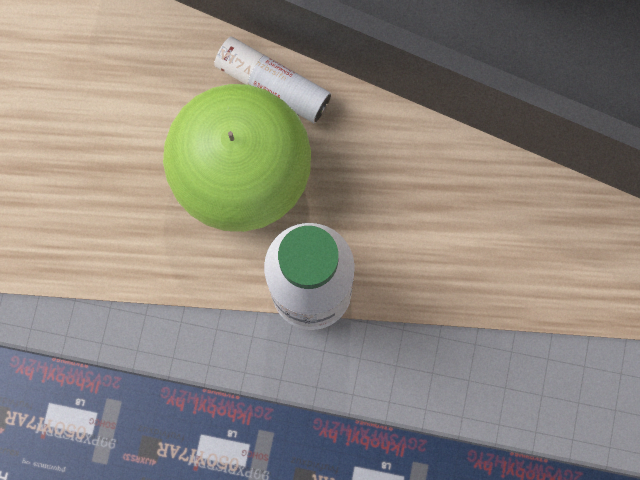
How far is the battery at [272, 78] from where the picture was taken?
68 centimetres.
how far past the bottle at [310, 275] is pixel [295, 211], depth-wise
12 centimetres.
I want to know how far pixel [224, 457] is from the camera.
127 centimetres.
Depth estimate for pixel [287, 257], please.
57 centimetres.
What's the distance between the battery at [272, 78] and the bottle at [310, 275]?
16 centimetres.
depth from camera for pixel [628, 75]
70 centimetres.
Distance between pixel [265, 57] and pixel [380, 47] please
8 centimetres.
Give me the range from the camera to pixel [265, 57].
69 centimetres.
